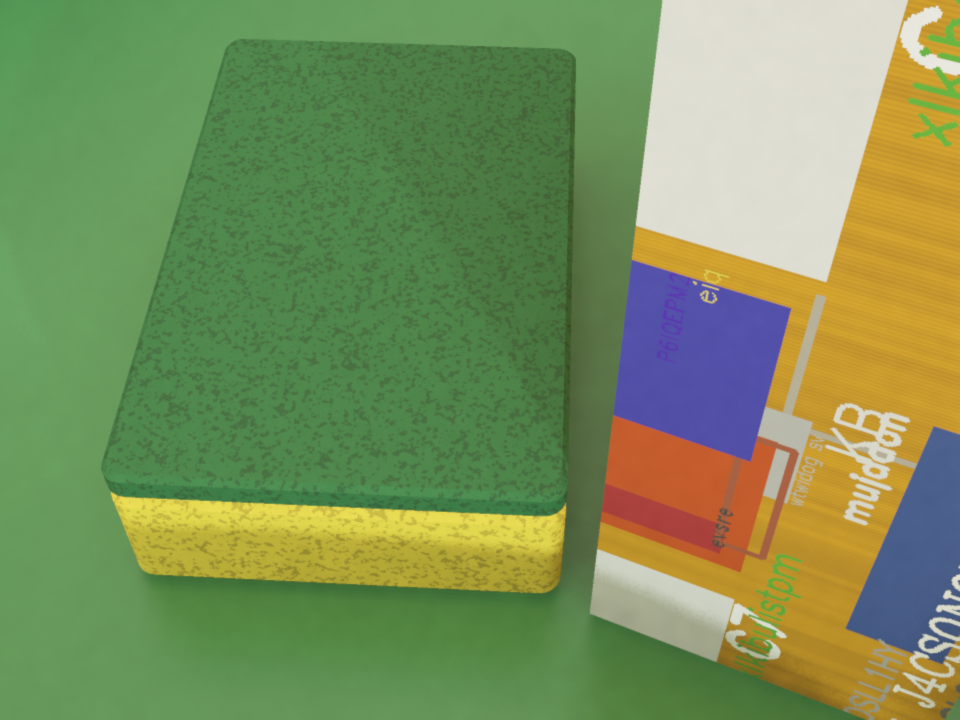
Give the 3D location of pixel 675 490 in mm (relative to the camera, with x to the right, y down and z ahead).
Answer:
(28, 18, 184)

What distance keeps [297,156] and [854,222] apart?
0.452 ft

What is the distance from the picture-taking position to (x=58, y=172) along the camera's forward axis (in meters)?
0.293

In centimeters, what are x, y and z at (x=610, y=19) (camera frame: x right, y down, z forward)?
(3.3, -8.6, 32.8)

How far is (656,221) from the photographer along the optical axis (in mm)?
148

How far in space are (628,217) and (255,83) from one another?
3.30 inches

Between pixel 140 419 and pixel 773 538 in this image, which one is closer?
pixel 773 538

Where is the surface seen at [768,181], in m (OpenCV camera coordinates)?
(0.030, -0.019, 0.137)

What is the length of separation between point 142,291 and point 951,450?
0.172m

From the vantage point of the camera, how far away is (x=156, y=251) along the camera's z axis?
277mm

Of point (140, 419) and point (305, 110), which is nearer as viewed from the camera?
point (140, 419)

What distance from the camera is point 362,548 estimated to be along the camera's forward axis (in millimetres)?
213

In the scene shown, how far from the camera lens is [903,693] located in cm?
19.8

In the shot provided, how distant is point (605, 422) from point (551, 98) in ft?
0.217

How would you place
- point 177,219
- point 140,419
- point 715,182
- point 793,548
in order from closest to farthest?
point 715,182, point 793,548, point 140,419, point 177,219

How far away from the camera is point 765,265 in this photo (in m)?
0.146

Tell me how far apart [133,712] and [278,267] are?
79mm

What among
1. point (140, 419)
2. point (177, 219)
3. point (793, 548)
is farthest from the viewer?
point (177, 219)

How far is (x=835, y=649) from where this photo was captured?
0.197m

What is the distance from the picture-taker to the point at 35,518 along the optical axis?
23.4 cm

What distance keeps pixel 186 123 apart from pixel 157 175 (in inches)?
0.72

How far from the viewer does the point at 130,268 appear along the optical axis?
0.274 m
